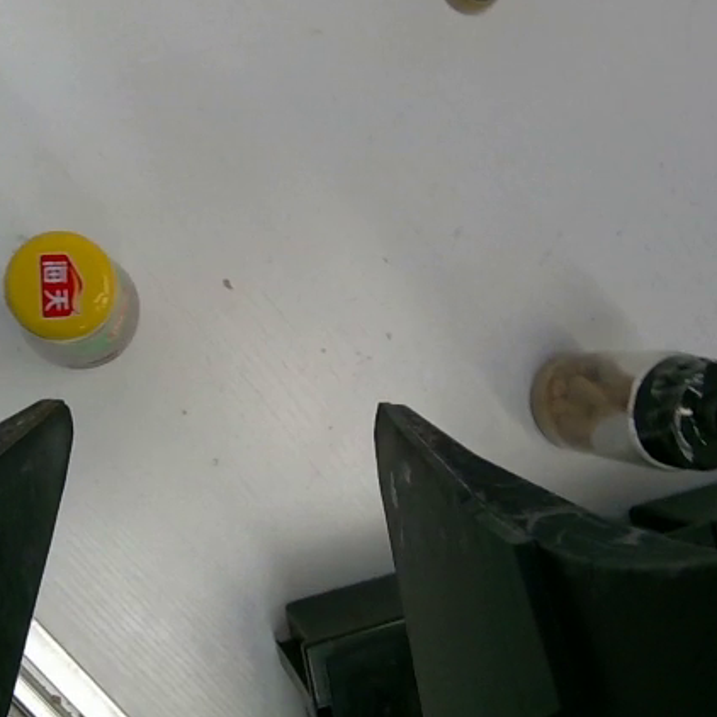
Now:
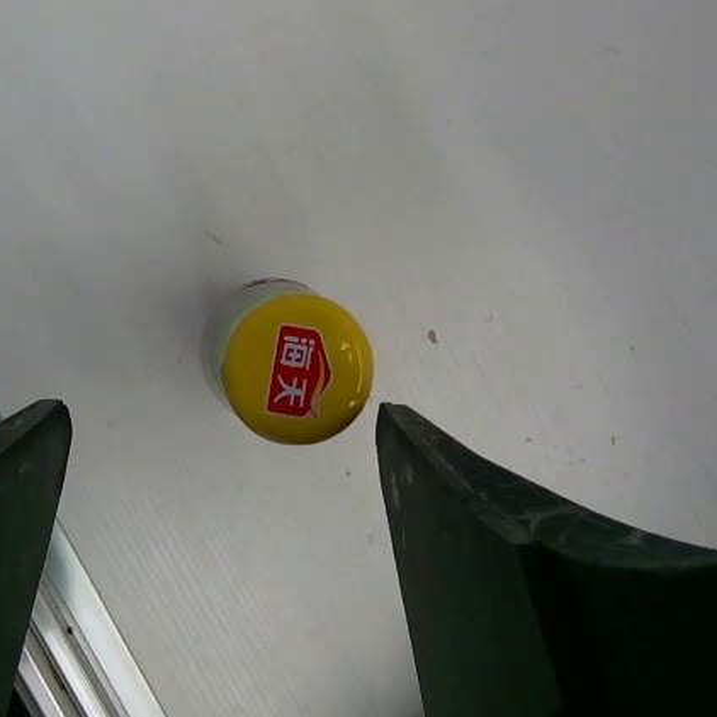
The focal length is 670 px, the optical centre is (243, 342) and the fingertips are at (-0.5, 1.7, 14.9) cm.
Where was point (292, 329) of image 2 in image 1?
[48, 257]
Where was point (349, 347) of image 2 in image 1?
[92, 264]
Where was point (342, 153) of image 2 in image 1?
[122, 148]
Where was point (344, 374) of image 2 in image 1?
[92, 282]
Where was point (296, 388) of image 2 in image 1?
[60, 297]
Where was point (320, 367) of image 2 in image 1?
[73, 279]
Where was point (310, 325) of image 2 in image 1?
[60, 251]
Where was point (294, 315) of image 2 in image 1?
[48, 246]
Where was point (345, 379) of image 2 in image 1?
[93, 285]
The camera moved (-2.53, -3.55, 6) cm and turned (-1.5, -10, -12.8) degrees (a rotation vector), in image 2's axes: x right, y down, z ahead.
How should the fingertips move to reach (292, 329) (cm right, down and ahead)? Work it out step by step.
Same point in image 1: (48, 257)
Lens distortion: small
Without the rotation = (48, 257) rotated by (1.5, 10, 12.8) degrees = (193, 215)
Shift in y = 215 − 329 = -114 px
Pixels from centre = 215 − 342 = -127 px
Depth = (focal length × move down − pixels from centre × move ahead) ÷ shift = (670 × (-3.55) − (-127) × 6) ÷ (-114) = (-2378.5 − (-762)) ÷ (-114) = -1616.5 ÷ (-114) = 14.2 cm
Right of the camera = (x − centre x) × depth ÷ focal length = (292 − 243) × 14.2 ÷ 670 = 1.0 cm
Down from the camera = (y − centre y) × depth ÷ focal length = (329 − 342) × 14.2 ÷ 670 = -0.3 cm
From the fingertips = (right, down, depth) − fingertips = (1.0, -0.3, 14.2) − (-0.5, 1.7, 14.9) = (1.5, -2.0, -0.7) cm
Between the fingers? maybe
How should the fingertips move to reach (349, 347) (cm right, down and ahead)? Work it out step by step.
Same point in image 1: (92, 264)
Lens distortion: small
Without the rotation = (92, 264) rotated by (1.5, 10, 12.8) degrees = (233, 230)
Shift in y = 230 − 347 = -117 px
Pixels from centre = 230 − 342 = -112 px
Depth = (focal length × move down − pixels from centre × move ahead) ÷ shift = (670 × (-3.55) − (-112) × 6) ÷ (-117) = (-2378.5 − (-672)) ÷ (-117) = -1706.5 ÷ (-117) = 14.6 cm
Right of the camera = (x − centre x) × depth ÷ focal length = (349 − 243) × 14.6 ÷ 670 = 2.3 cm
Down from the camera = (y − centre y) × depth ÷ focal length = (347 − 342) × 14.6 ÷ 670 = 0.1 cm
From the fingertips = (right, down, depth) − fingertips = (2.3, 0.1, 14.6) − (-0.5, 1.7, 14.9) = (2.8, -1.6, -0.3) cm
Between the fingers? maybe
